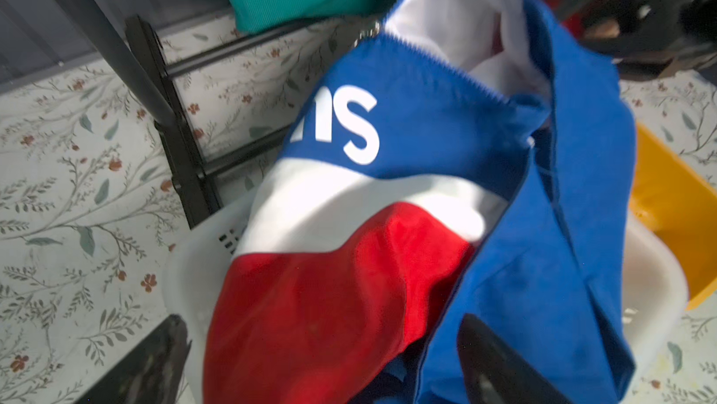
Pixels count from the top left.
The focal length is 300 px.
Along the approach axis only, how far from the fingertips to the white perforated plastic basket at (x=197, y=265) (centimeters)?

The white perforated plastic basket at (x=197, y=265) is 11.5 centimeters ahead.

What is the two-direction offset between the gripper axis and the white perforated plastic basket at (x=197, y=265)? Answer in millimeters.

The sideways and vertical offset from the gripper's axis to the white perforated plastic basket at (x=197, y=265) is 98 millimeters left and 89 millimeters down.

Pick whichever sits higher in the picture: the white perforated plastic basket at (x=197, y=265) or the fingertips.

In the picture, the white perforated plastic basket at (x=197, y=265) appears higher than the fingertips.

